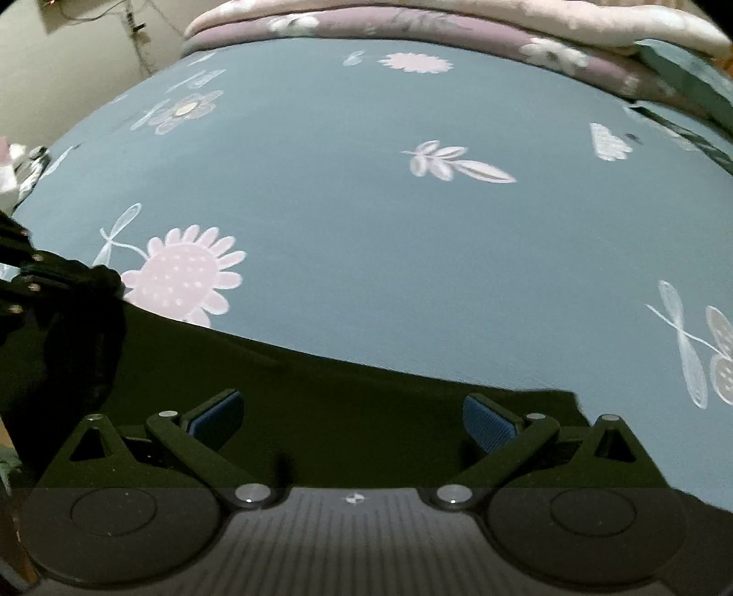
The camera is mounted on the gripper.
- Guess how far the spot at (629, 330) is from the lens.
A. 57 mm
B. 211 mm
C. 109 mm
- B.
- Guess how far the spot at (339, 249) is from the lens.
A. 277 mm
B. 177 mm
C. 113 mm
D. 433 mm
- A.
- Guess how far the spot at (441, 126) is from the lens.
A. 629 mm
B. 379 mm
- B.
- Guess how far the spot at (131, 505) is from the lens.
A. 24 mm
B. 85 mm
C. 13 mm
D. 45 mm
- D.
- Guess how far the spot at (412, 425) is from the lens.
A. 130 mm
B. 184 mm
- B.
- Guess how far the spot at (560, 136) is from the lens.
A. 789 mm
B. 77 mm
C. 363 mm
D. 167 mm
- C.
